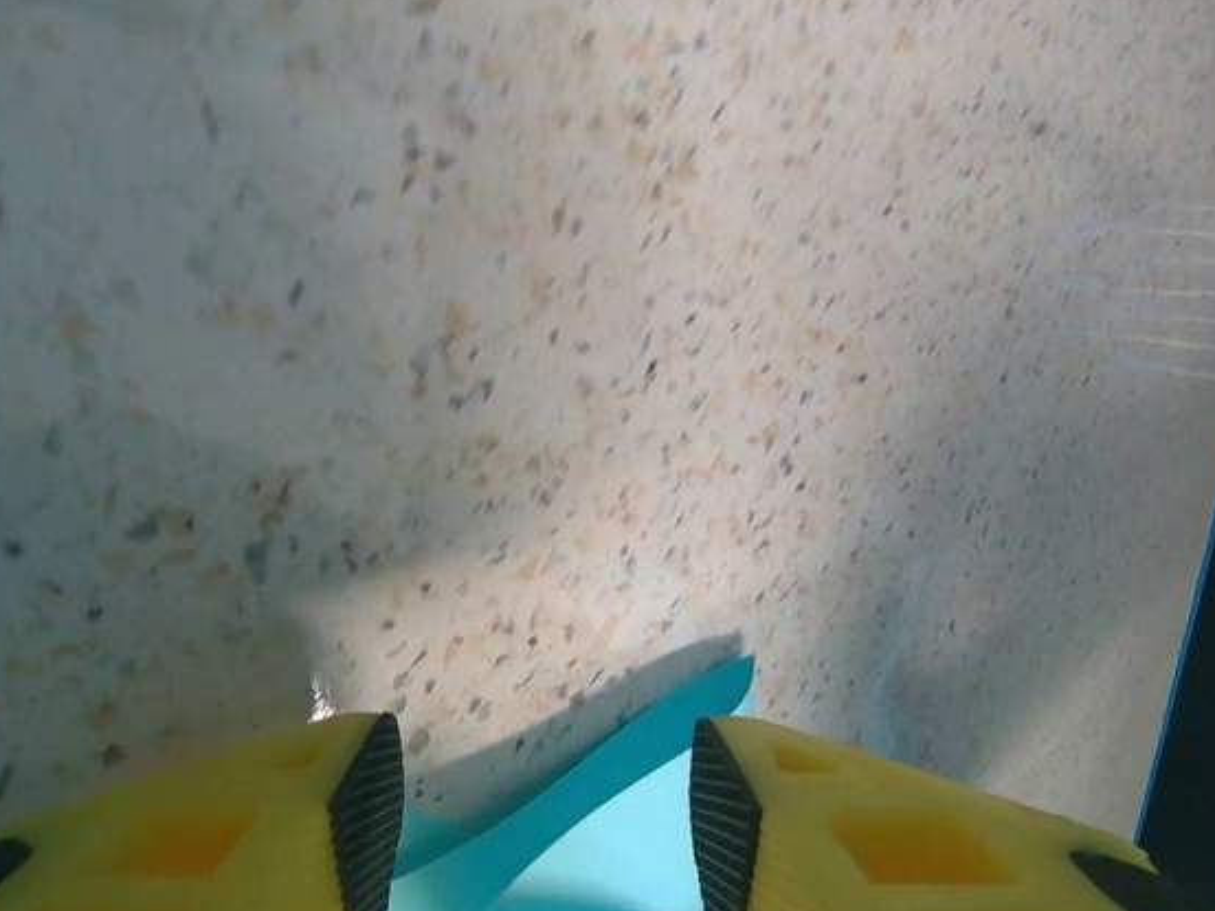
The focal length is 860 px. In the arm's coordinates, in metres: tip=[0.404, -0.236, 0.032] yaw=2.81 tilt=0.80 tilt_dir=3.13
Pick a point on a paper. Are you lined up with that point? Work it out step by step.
Paper: pixel (600, 861)
Where the gripper would land, going straight down: (429, 684)
Offset right in the image ≈ 0.029 m
Offset up in the image ≈ -0.042 m
Image right, in the arm's axes = (cos(yaw), sin(yaw)) = (cos(2.81), sin(2.81)) = (-0.946, 0.326)
Image up, in the arm's axes = (-sin(yaw), cos(yaw)) = (-0.326, -0.946)
Move = offset right · image right + offset up · image up = 0.029 · (-0.946, 0.326) + (-0.042) · (-0.326, -0.946) = (-0.014, 0.049) m
Target = tip + move = (0.404, -0.236) + (-0.014, 0.049) = (0.390, -0.187) m
Distance to move = √((-0.014)² + 0.049²) = 0.051 m
Lined up (within 0.02 m)? 0.051 ≥ 0.02, so no
